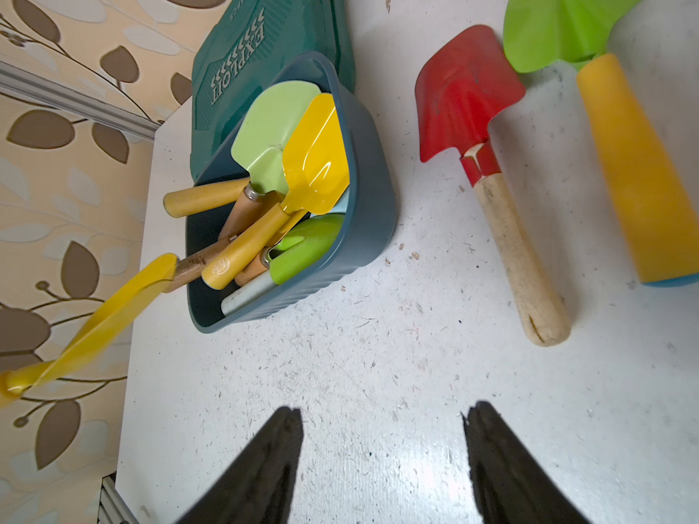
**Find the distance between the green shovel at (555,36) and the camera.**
around 0.146 m

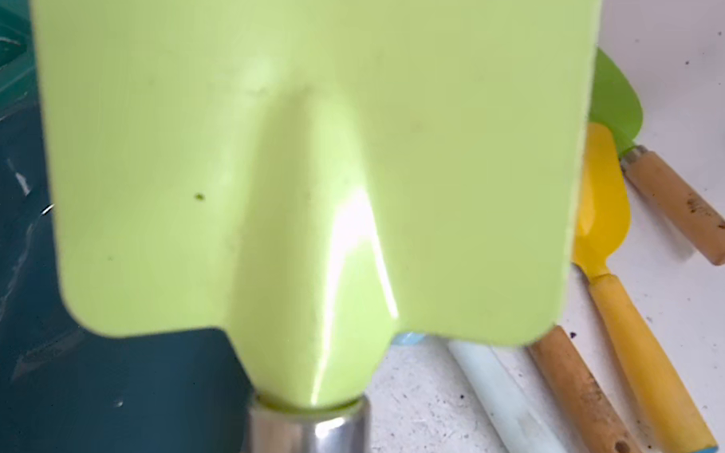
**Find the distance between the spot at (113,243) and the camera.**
around 0.076 m

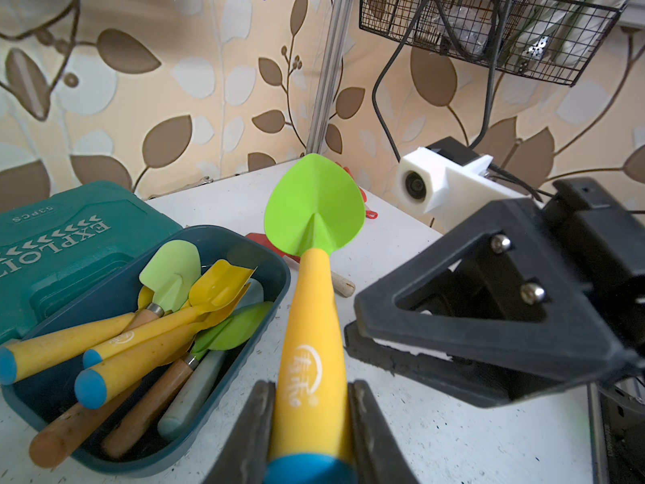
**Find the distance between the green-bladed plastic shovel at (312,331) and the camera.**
around 0.091 m

